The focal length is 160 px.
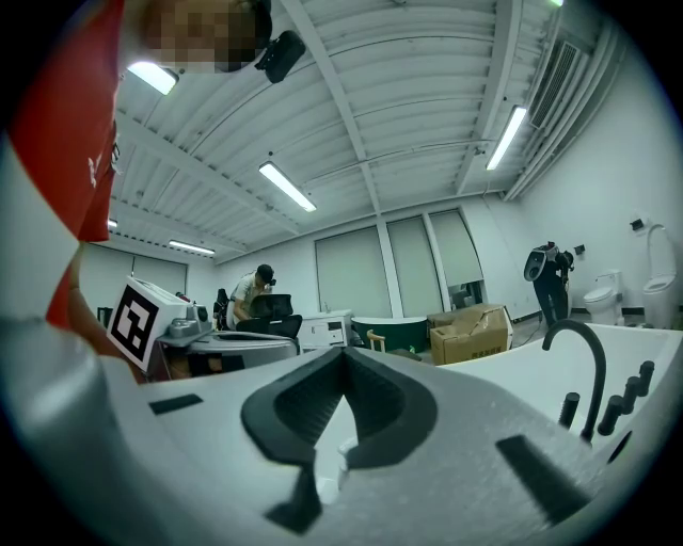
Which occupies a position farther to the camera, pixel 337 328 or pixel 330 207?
pixel 330 207

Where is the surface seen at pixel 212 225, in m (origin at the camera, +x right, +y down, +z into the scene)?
(-2.904, -0.983, 2.985)

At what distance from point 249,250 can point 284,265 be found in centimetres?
136.0

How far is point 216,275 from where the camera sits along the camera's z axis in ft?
15.758

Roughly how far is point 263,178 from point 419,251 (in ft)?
10.167

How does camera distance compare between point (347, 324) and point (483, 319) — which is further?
point (347, 324)

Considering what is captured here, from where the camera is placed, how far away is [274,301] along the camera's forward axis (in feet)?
3.549

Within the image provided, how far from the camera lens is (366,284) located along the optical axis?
329.4 centimetres

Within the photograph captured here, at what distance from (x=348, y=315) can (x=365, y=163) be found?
2.545m

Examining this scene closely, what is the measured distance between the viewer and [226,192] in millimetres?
1970

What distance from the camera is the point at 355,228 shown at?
3.532 meters

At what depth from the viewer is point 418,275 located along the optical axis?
9.848ft

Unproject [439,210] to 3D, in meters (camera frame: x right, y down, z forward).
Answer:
(2.003, -1.217, 2.942)

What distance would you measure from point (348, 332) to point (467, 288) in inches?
97.15

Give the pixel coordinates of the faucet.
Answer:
(600, 371)

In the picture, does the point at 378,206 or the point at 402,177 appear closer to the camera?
the point at 402,177

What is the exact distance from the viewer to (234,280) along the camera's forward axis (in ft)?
15.107

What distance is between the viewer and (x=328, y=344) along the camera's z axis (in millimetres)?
2794
